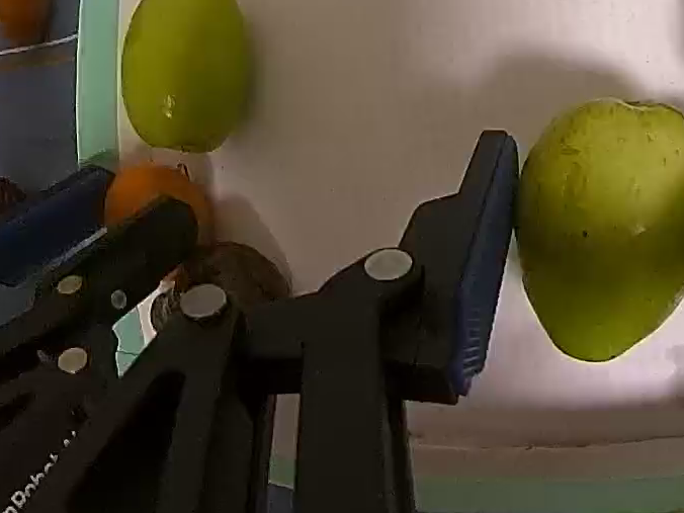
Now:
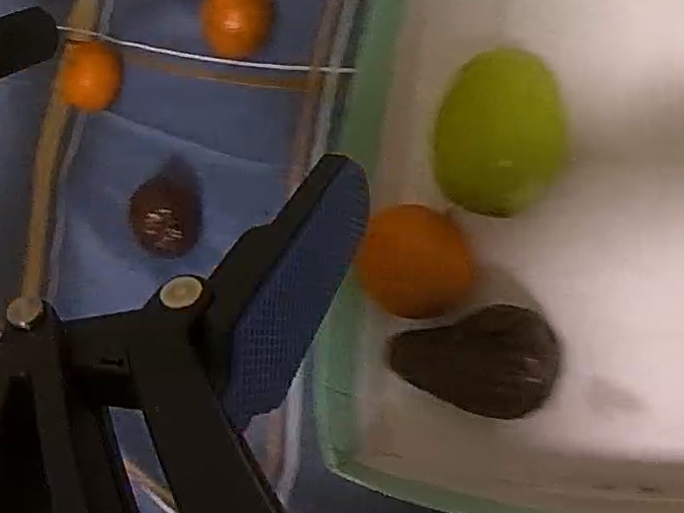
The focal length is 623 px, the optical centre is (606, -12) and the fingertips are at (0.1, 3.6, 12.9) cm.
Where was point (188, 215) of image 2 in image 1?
[12, 203]
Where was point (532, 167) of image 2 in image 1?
[208, 94]
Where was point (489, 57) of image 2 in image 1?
out of view
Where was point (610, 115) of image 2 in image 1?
[297, 17]
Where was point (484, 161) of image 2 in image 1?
[156, 100]
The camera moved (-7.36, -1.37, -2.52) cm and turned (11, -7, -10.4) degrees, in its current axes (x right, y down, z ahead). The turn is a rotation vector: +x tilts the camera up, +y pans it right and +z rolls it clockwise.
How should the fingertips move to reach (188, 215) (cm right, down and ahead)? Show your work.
Same point in image 1: (12, 203)
Lens distortion: too large to triangulate
Depth by eye ~ 20.0 cm
Right of the camera ~ -17.1 cm
Down from the camera ~ 9.3 cm
Offset = (right, down, depth) - fingertips = (-17.1, 9.3, 20.0) - (0.1, 3.6, 12.9) = (-17.2, 5.7, 7.1) cm
Is that point where the fingertips would close? no
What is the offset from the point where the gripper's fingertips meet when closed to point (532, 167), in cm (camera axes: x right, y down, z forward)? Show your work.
Same point in image 1: (208, 94)
Lens distortion: too large to triangulate
Depth by eye ~ 16.6 cm
Right of the camera = (x - centre x) * depth / focal length = (532 - 606) * 16.6 / 623 = -2.0 cm
Down from the camera = (y - centre y) * depth / focal length = (167 - (-12)) * 16.6 / 623 = 4.8 cm
Offset = (right, down, depth) - fingertips = (-2.0, 4.8, 16.6) - (0.1, 3.6, 12.9) = (-2.1, 1.2, 3.7) cm
Is that point where the fingertips would close? no
